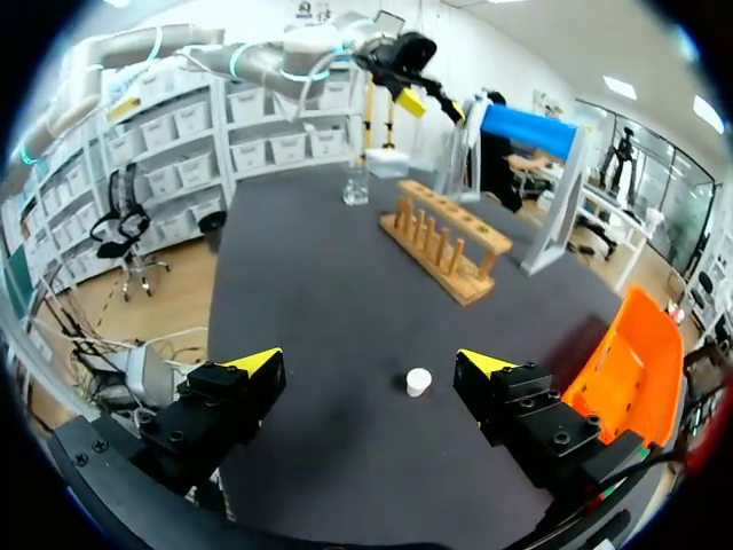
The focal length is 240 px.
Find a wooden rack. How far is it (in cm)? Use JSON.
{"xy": [466, 281], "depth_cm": 32.1}
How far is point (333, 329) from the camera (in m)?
0.272
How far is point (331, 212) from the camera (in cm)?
51.1
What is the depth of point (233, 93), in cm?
147.0
